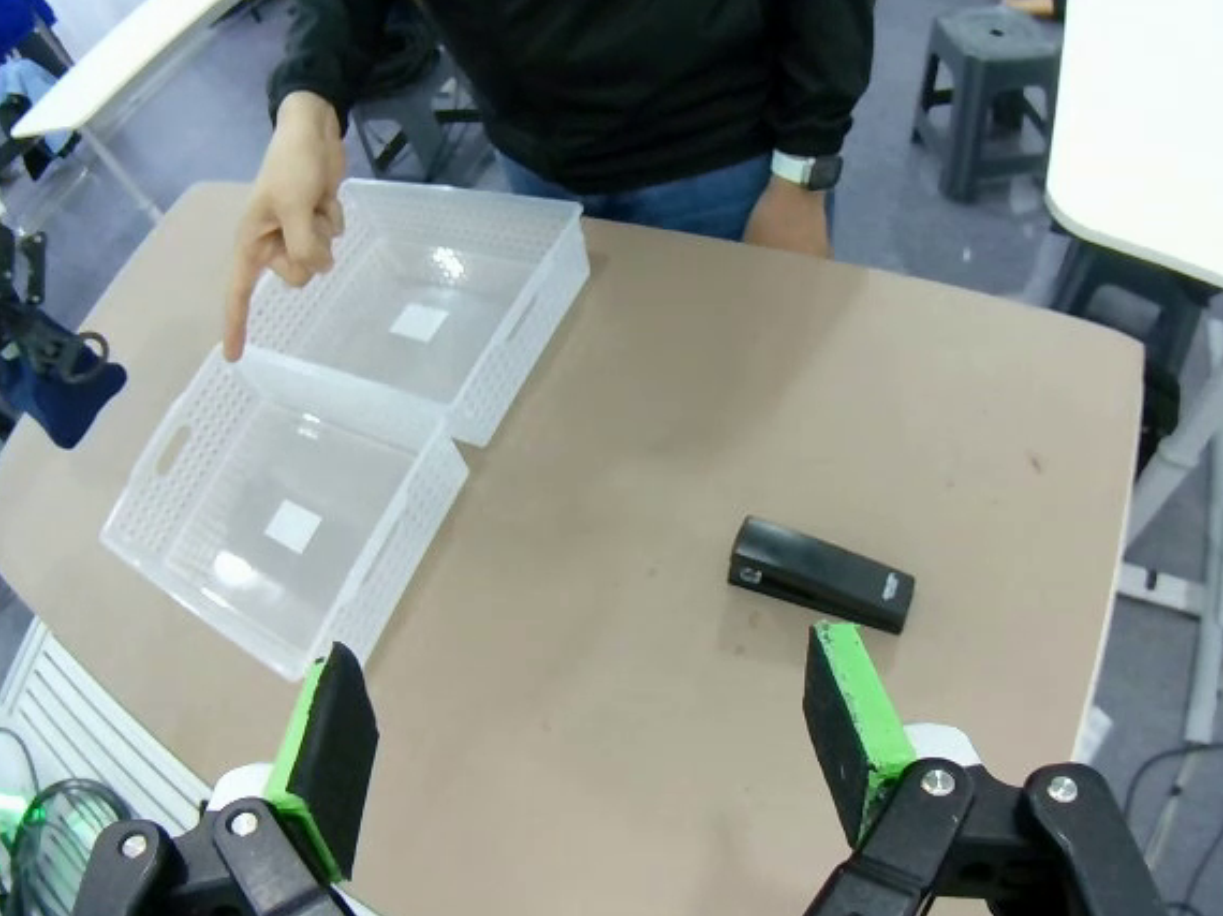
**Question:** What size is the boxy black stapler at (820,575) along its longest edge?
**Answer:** Estimated 0.113 m.

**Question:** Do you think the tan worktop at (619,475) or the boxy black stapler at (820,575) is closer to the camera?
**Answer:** Looks like the boxy black stapler.

